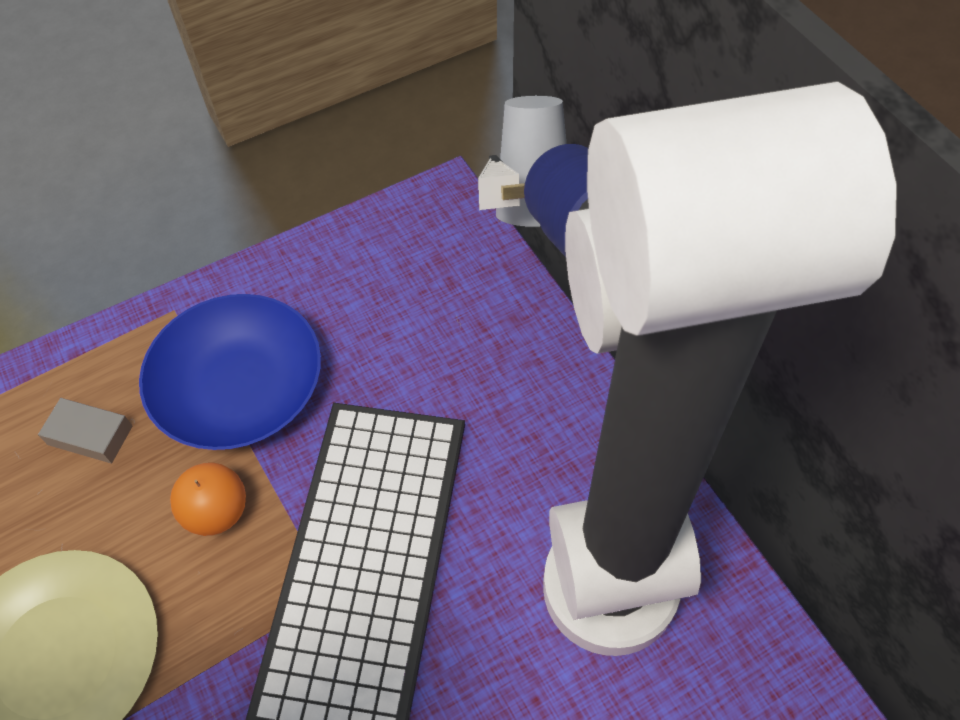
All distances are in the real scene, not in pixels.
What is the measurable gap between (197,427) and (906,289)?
627 mm

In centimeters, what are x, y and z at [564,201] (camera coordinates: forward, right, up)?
(62.5, 5.7, 10.8)

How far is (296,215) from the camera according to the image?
2.113 metres

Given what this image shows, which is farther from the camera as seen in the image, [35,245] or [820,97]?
[35,245]

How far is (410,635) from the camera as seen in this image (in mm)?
771

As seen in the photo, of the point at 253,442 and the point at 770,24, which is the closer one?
the point at 770,24

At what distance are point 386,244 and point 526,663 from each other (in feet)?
1.541

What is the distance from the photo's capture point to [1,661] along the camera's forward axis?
77.8 cm

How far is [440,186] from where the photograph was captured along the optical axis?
1.049 meters

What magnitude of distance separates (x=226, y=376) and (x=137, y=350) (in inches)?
4.07

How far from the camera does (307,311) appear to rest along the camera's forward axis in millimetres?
964

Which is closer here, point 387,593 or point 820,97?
point 820,97

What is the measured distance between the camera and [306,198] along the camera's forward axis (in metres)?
2.139

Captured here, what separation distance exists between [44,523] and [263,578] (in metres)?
0.215

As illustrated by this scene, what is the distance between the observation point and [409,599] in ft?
2.592

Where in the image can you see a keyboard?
[361, 570]

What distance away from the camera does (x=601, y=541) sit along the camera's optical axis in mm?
640

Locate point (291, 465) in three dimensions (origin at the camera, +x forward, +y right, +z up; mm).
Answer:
(873, -179, -100)
